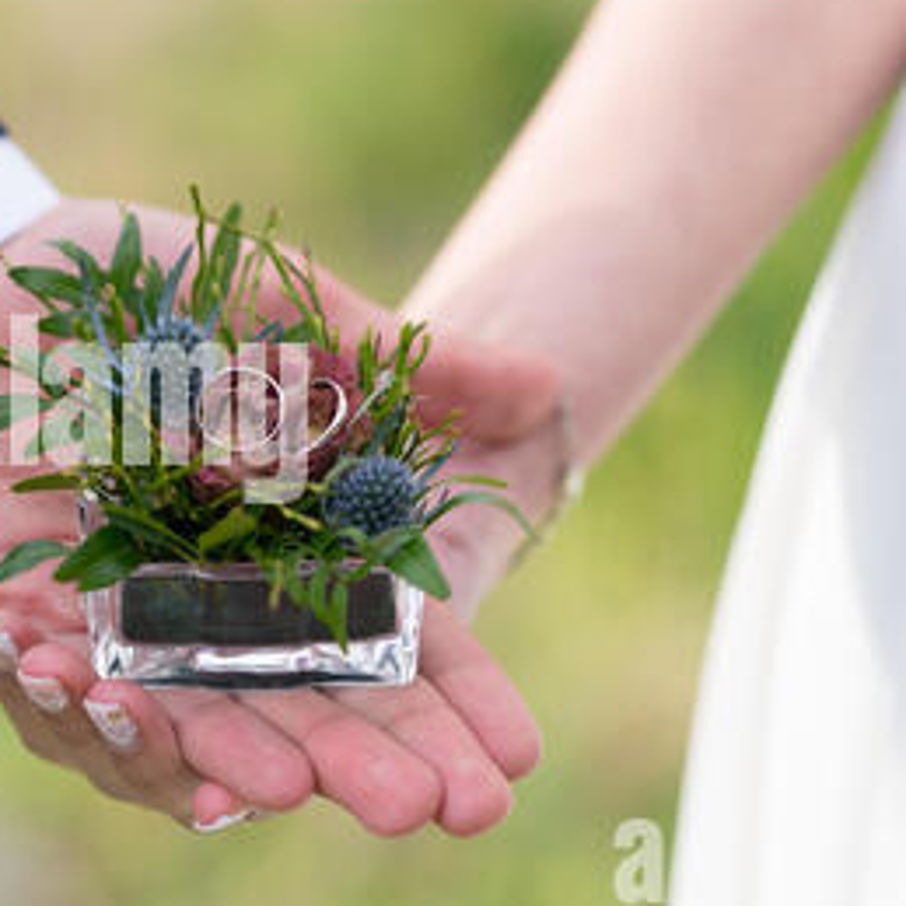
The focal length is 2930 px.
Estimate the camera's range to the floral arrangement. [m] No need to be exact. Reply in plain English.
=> Looks like 0.61 m.
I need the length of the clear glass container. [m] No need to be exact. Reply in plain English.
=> Approximately 0.07 m.
